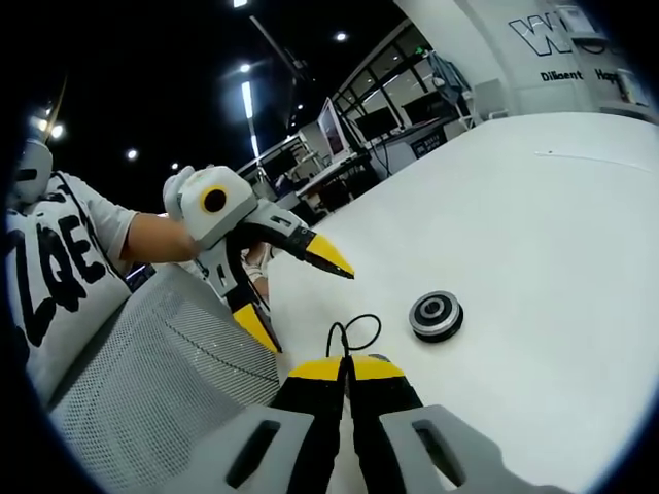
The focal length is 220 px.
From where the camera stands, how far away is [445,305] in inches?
6.00

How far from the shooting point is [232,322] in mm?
274

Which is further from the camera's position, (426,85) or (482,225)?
(426,85)

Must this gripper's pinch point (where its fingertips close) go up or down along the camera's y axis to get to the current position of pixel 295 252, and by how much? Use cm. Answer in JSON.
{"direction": "up", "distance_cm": 6.1}

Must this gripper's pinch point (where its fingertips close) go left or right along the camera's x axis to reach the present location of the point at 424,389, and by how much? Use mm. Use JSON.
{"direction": "right", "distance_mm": 55}

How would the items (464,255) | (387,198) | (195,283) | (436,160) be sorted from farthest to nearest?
(436,160), (387,198), (195,283), (464,255)

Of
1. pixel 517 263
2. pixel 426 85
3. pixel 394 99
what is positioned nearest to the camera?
pixel 517 263

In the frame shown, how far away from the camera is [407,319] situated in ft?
0.612

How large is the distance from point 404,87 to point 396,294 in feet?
13.033

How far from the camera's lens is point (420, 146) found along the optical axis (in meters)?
1.827

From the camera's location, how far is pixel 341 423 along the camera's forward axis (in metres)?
0.128

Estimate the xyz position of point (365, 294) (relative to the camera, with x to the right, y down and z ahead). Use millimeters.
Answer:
(30, 50, 253)

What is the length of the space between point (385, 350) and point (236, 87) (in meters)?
3.627

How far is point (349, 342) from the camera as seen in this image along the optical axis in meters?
0.200

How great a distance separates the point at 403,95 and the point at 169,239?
4.046m

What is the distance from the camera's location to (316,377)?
0.079 metres

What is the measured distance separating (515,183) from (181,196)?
437 mm

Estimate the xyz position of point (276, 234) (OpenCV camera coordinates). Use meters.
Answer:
(-0.061, -0.018, 0.204)

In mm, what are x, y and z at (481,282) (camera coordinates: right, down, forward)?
(128, 27, 166)

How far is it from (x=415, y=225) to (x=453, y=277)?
144 mm

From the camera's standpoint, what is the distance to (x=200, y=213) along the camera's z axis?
0.168 m

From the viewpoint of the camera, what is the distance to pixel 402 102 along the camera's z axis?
306.5 centimetres

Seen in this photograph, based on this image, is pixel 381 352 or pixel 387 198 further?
pixel 387 198

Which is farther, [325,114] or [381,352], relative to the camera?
[325,114]

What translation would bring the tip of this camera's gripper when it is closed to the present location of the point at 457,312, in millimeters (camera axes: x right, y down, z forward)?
(85, -16, 18)

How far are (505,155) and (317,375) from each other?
0.524 meters

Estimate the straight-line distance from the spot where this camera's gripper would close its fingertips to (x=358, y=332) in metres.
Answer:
0.083
